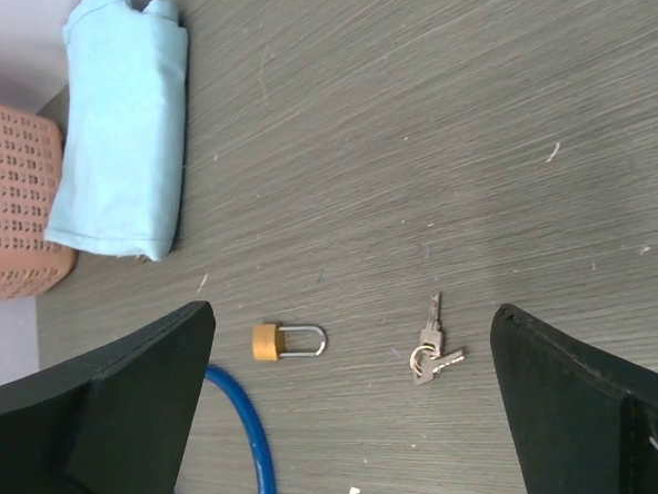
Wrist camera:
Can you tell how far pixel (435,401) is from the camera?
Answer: About 31.0 centimetres.
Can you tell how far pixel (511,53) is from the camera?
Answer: About 28.5 centimetres.
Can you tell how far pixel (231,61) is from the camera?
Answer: About 46.3 centimetres.
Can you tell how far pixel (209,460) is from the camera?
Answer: About 46.2 centimetres.
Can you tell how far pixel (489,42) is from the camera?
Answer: About 29.5 centimetres.
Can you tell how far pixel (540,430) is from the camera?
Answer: About 10.4 centimetres.
